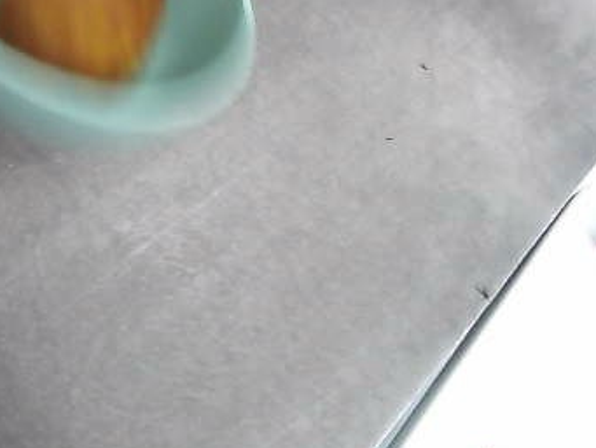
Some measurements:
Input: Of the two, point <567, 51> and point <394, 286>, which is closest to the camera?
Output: Point <394, 286>.
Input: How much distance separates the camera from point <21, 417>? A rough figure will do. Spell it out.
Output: Thirty-one centimetres.
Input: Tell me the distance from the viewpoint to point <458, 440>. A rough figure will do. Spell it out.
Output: Thirty-nine centimetres.
